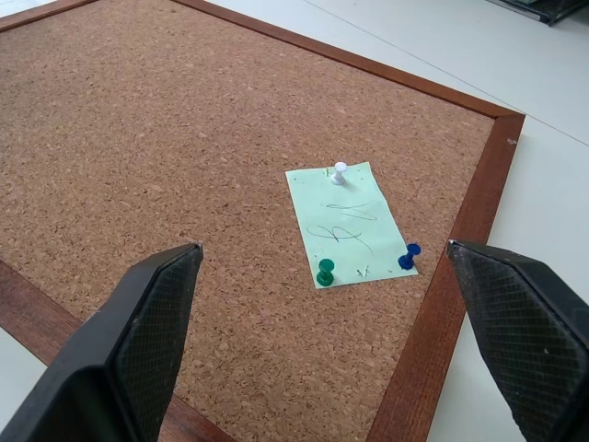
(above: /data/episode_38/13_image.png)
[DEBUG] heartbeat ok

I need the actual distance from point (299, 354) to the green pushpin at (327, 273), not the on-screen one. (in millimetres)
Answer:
Around 38 millimetres.
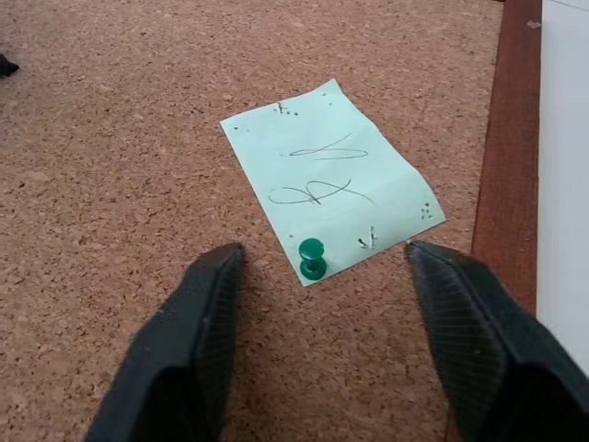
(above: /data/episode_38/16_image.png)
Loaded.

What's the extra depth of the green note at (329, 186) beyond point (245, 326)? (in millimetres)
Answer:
26 millimetres behind.
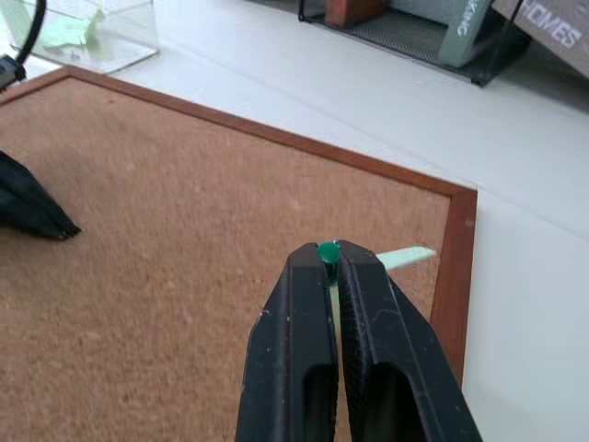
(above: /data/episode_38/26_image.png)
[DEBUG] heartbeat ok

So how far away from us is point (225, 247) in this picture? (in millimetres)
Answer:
209 millimetres.
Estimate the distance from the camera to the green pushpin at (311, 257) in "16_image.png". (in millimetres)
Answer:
Roughly 98 millimetres from the viewpoint.
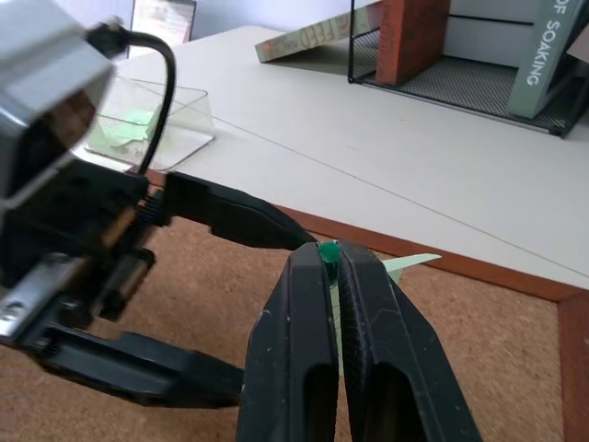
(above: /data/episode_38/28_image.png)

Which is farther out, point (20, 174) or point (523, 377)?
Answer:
Point (523, 377), by depth.
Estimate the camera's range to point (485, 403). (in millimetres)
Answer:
It's roughly 176 millimetres from the lens.
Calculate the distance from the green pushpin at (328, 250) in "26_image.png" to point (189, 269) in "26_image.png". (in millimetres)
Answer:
121 millimetres
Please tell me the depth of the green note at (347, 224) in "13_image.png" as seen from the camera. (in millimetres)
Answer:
Roughly 187 millimetres from the viewpoint.
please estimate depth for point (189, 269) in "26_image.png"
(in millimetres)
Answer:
It's roughly 195 millimetres from the lens.
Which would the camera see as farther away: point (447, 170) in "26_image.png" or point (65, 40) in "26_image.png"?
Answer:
Point (65, 40) in "26_image.png" is more distant.
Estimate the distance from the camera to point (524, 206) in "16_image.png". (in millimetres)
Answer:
I'd say 116 millimetres.
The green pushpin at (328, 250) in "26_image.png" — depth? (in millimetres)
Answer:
I'd say 94 millimetres.
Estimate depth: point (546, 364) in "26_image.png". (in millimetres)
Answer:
189 millimetres or so.
